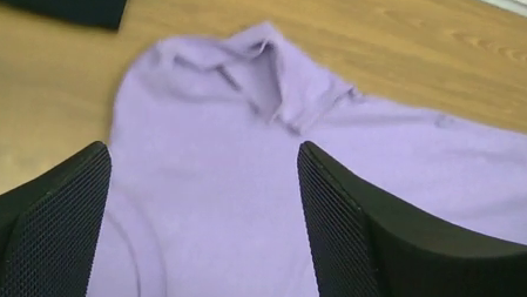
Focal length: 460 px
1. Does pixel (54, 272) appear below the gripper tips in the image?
Yes.
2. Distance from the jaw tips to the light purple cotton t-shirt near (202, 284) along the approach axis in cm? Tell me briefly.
About 3.0cm, forward only.
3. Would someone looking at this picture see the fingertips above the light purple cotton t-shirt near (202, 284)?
Yes.
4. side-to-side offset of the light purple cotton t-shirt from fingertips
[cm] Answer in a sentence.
My estimate is 0.8cm to the left.
